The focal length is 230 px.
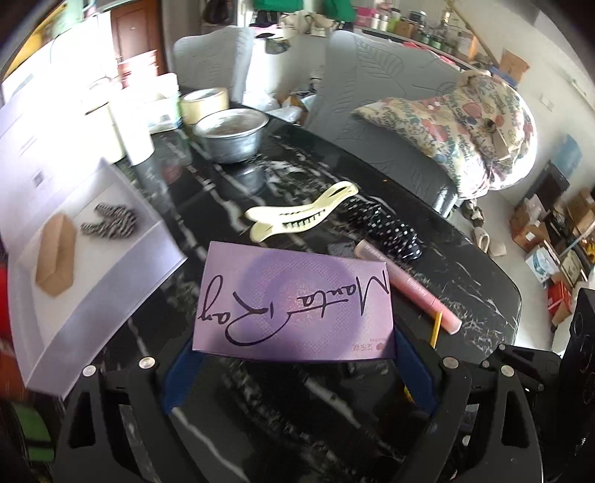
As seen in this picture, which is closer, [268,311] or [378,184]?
[268,311]

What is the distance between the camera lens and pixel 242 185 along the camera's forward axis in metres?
0.263

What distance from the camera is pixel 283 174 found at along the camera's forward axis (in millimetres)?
280

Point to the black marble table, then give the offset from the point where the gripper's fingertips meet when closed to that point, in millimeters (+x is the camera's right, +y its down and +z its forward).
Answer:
(465, 282), offset (193, 1, 77)

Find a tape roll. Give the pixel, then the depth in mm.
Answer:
(203, 102), 336 mm

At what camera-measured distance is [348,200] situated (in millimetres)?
231

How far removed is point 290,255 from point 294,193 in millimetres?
171

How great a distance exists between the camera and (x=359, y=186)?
0.276m

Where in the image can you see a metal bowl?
(231, 134)

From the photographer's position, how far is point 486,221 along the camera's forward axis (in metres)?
1.293

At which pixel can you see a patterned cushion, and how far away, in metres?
(465,123), 0.258 metres

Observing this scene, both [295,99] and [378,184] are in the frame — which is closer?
[378,184]

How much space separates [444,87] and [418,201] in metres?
0.292

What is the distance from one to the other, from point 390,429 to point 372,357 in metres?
0.112

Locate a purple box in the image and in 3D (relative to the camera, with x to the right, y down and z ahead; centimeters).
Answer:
(294, 301), at (-0.1, 2.1, 9.4)

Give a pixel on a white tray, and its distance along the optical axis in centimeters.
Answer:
[112,297], 13.7 centimeters

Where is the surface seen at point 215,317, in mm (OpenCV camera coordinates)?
(-32, 26, 85)

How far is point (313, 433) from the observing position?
0.129 metres

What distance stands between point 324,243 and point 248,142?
16.0 cm

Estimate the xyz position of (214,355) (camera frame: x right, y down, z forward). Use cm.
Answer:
(-3.3, 4.1, 8.0)

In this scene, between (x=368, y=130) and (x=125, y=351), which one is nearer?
(x=125, y=351)

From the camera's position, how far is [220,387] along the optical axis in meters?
0.143

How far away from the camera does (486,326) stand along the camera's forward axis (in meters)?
0.178
